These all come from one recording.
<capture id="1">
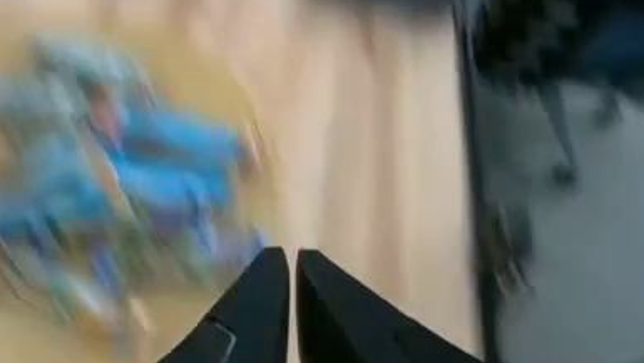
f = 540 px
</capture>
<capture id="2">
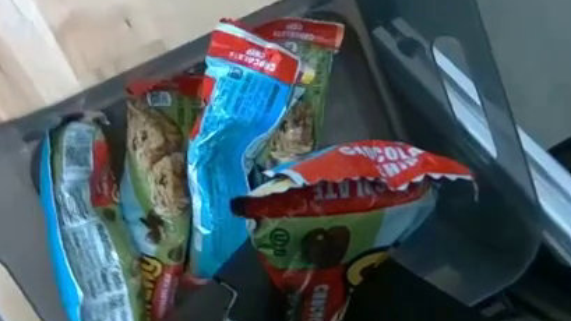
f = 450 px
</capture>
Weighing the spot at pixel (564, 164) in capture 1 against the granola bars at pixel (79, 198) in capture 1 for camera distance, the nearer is the granola bars at pixel (79, 198) in capture 1.
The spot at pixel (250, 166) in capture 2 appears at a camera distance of 0.19 m.
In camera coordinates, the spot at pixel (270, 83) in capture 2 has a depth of 0.17 m.
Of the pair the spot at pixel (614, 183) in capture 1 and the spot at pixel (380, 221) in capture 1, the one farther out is the spot at pixel (614, 183) in capture 1.
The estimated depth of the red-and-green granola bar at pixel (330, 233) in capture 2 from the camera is 0.07 m.
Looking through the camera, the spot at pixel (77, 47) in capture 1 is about 0.51 m away.
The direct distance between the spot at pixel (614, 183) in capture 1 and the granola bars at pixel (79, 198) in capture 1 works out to 1.74 m.
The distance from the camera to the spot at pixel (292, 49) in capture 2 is 0.18 m.
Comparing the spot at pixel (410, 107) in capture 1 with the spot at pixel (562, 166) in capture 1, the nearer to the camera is the spot at pixel (410, 107) in capture 1.
